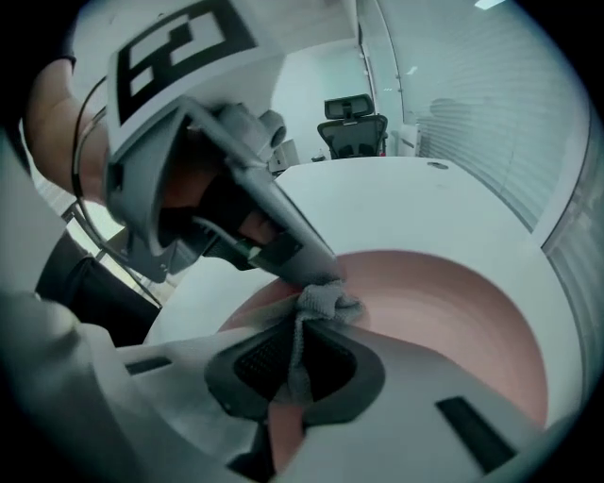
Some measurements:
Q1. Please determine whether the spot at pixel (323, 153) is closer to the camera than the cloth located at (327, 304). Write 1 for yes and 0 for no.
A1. 0

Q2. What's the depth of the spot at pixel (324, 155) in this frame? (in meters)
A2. 2.668 meters from the camera.

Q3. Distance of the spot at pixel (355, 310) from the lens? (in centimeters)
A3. That's 10.4 centimeters.

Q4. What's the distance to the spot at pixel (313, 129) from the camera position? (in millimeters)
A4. About 2372 millimeters from the camera.

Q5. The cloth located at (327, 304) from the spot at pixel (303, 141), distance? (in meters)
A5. ~3.351 meters

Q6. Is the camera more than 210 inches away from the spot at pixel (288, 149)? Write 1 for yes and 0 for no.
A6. 0

